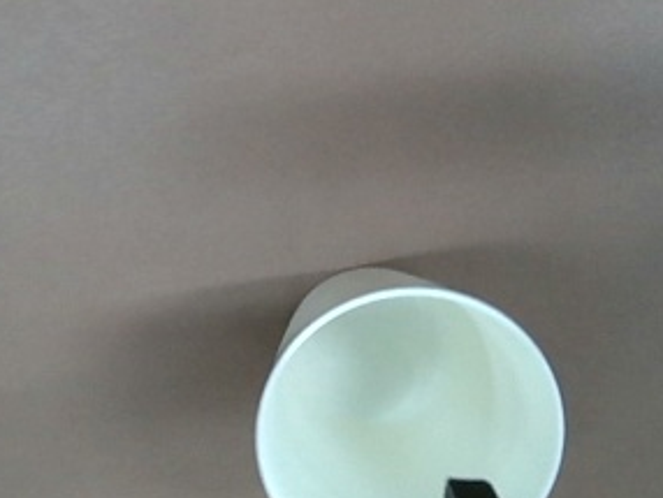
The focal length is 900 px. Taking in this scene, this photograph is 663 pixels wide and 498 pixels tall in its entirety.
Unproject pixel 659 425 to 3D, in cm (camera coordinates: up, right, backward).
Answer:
(-6.1, 11.3, -33.1)

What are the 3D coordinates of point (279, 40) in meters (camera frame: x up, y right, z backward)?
(0.070, -0.018, -0.297)

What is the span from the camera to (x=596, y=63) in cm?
30.9

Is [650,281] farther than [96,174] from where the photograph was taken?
Yes

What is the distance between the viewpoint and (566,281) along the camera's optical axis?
319mm

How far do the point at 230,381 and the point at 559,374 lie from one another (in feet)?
0.38

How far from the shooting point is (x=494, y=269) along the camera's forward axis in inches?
12.46

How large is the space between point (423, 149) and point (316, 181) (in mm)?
38

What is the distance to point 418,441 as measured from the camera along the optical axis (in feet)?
0.98

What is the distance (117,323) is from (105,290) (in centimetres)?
1.2

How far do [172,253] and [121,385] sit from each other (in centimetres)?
5.0

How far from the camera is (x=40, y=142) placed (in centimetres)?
29.5

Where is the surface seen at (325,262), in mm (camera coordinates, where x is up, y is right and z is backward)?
(-4, -3, -311)

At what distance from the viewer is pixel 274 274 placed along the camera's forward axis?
310mm

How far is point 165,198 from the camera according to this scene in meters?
0.30

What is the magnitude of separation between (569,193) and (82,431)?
187mm

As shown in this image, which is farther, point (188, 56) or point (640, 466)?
point (640, 466)

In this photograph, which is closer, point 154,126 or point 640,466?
point 154,126

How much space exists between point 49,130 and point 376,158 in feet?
0.36

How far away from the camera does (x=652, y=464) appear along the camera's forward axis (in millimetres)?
333

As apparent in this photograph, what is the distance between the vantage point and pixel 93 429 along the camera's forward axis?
0.31 meters
